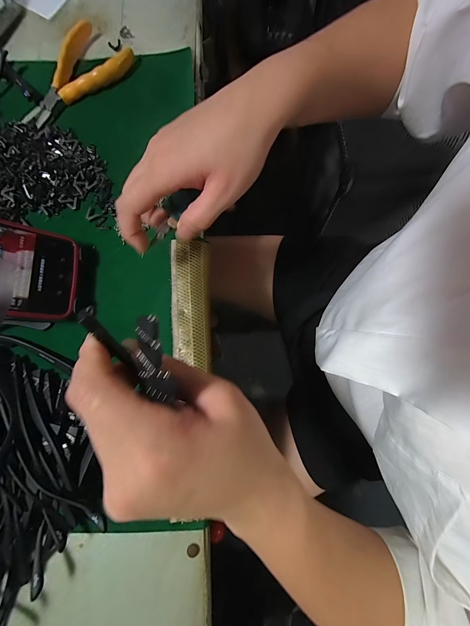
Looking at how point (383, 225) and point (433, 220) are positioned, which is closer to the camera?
point (433, 220)

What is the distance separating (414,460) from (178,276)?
0.795 ft

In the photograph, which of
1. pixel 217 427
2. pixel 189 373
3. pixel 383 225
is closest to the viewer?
pixel 217 427

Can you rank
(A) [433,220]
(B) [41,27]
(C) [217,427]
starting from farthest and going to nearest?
1. (B) [41,27]
2. (A) [433,220]
3. (C) [217,427]

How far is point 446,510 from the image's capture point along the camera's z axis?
159 millimetres

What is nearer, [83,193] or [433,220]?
[433,220]

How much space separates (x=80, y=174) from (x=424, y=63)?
32.8 cm

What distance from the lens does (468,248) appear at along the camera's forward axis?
0.156 meters

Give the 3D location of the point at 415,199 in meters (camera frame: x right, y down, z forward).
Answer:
(0.558, -0.352, 0.824)

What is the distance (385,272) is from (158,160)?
0.588 feet

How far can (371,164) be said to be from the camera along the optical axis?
757 mm

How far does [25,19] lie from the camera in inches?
13.31

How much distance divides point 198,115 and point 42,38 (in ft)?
1.112

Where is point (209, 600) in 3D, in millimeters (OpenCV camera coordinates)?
(-22, 241, 223)

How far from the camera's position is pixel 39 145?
0.944ft

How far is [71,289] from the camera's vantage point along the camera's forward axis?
251 mm

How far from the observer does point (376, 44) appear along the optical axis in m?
0.210

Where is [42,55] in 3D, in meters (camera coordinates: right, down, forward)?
(-0.239, -0.319, 0.331)

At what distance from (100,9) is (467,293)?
52.4cm

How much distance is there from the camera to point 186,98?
0.297 m

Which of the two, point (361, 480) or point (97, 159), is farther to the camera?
point (361, 480)

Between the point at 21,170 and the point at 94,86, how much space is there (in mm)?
131

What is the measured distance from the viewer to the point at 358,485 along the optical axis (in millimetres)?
414
